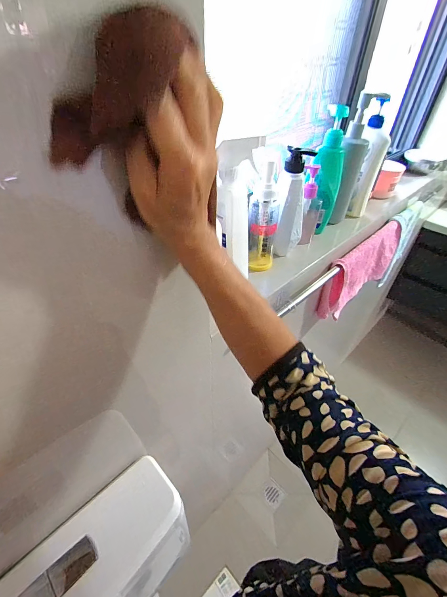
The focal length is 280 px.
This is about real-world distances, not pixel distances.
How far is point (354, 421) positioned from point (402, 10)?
1427 mm

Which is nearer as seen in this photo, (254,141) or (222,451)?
(254,141)

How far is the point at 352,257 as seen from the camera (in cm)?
68.1

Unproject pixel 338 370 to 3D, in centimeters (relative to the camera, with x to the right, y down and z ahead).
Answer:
(73.1, 45.9, 181.0)

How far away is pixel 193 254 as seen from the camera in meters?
0.247

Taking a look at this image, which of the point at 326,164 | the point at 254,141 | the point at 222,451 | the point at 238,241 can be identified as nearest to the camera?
the point at 254,141

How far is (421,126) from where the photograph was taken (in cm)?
100.1

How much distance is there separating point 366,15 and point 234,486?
4.996 feet

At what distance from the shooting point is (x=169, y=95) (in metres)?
0.169

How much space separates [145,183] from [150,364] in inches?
48.50

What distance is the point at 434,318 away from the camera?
5.403ft

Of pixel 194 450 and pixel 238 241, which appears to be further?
pixel 194 450

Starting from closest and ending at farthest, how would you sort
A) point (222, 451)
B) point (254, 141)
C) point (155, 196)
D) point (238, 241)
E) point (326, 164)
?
point (155, 196)
point (254, 141)
point (238, 241)
point (326, 164)
point (222, 451)

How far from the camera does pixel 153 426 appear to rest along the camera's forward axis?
1.304m

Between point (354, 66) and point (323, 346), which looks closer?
point (354, 66)

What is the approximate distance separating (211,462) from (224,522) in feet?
0.747

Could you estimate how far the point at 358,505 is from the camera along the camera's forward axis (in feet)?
0.693

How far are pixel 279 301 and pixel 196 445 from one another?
1007mm

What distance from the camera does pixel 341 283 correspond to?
26.40 inches

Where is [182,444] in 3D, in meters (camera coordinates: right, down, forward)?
(-0.186, 0.663, 1.293)

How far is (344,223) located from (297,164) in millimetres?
305

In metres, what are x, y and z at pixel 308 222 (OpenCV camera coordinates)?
(0.189, -0.169, 0.635)

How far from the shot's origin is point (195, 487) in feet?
4.101
